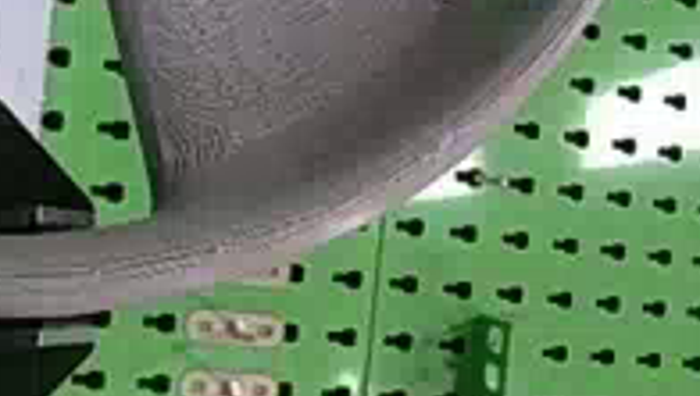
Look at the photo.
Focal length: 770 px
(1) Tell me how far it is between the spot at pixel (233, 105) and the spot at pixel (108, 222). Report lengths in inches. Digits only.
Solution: 20.1
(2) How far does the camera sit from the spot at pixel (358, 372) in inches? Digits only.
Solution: 25.7
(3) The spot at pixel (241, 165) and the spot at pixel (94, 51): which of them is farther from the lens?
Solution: spot at pixel (94, 51)
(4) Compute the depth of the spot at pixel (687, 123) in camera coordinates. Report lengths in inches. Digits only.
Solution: 28.6
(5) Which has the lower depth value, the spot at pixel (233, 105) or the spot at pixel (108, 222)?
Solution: spot at pixel (233, 105)
